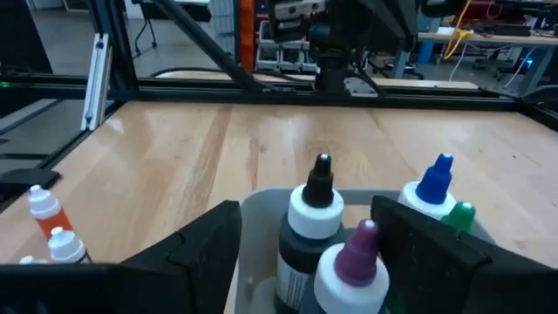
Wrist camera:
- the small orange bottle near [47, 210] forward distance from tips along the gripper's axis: 4 inches
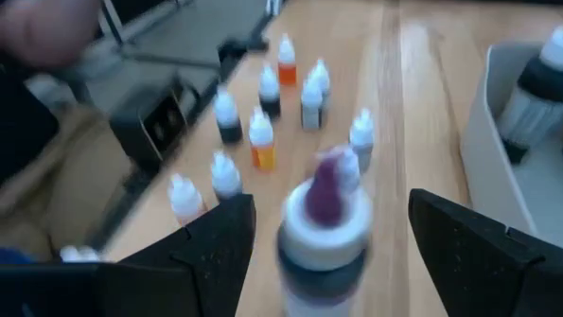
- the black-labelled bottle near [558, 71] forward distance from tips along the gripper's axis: 4 inches
